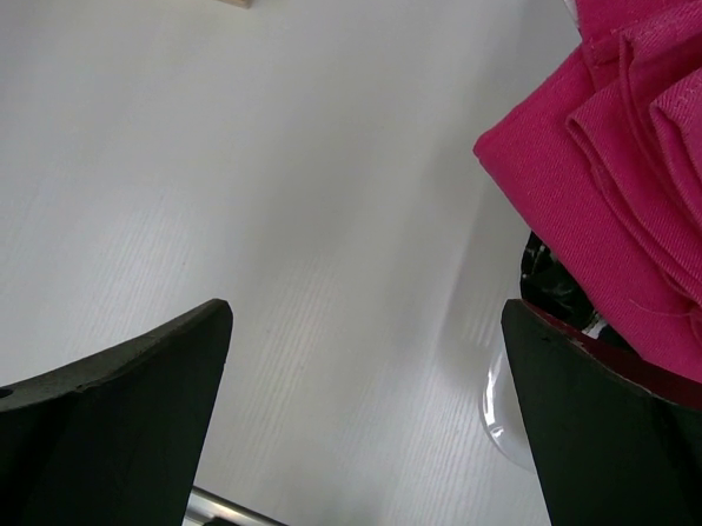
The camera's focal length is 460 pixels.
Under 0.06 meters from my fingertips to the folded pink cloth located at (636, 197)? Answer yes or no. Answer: no
